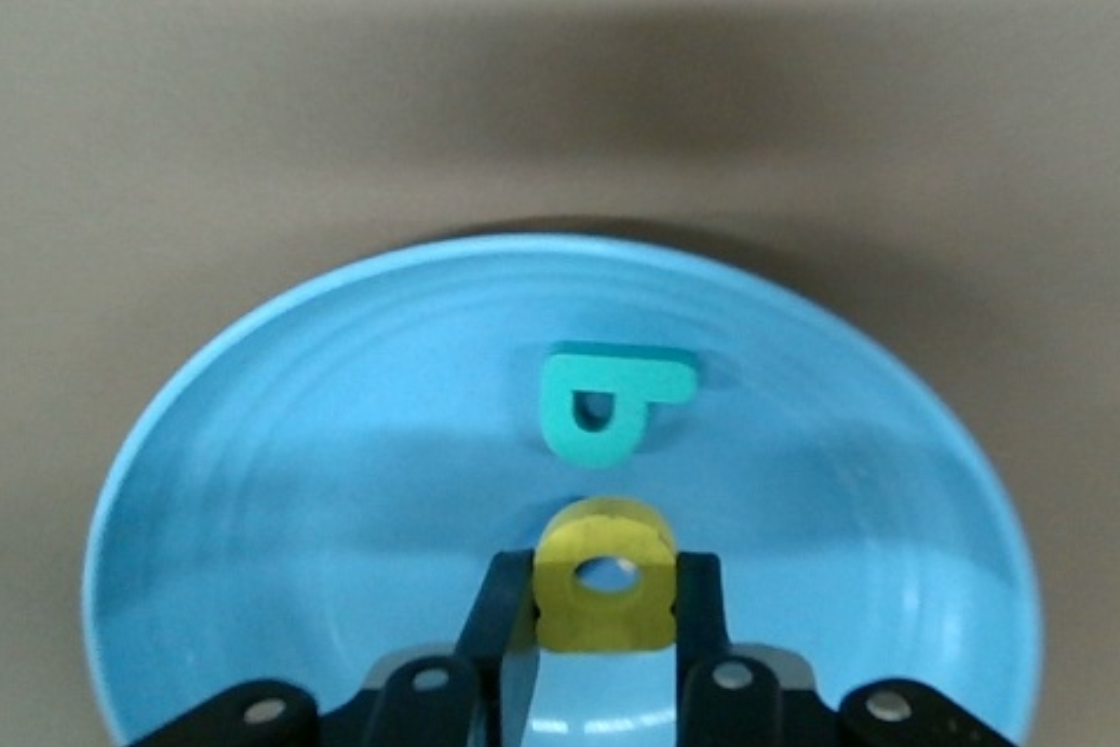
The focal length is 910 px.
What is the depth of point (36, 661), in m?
0.22
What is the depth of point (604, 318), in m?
0.18
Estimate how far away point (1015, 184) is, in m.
0.18
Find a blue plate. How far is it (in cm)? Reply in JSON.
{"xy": [311, 499], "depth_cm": 19.1}
